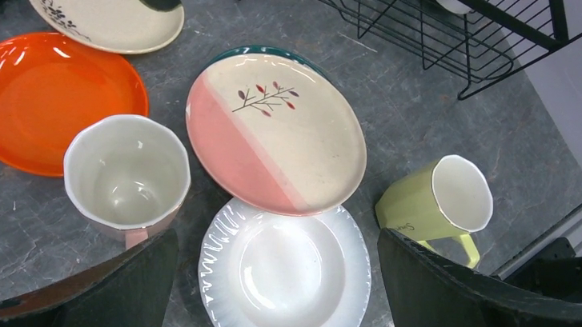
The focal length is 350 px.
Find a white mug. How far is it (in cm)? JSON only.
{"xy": [127, 164], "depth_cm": 29.8}
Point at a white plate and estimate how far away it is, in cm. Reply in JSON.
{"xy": [285, 268], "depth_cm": 36.9}
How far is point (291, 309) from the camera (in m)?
0.358
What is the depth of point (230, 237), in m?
0.332
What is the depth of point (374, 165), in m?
0.464
